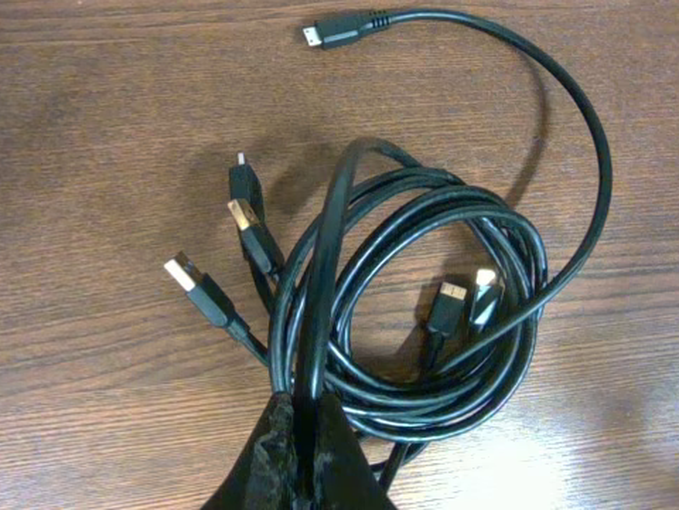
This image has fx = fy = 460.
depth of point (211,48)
Approximately 9.2 inches.
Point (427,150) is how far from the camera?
Approximately 9.6 inches.
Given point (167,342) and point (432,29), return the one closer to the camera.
Point (167,342).
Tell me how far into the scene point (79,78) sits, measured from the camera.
Approximately 8.7 inches.
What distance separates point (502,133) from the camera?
Approximately 9.9 inches.
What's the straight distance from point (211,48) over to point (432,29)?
Approximately 4.7 inches.
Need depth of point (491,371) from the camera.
Approximately 8.4 inches.
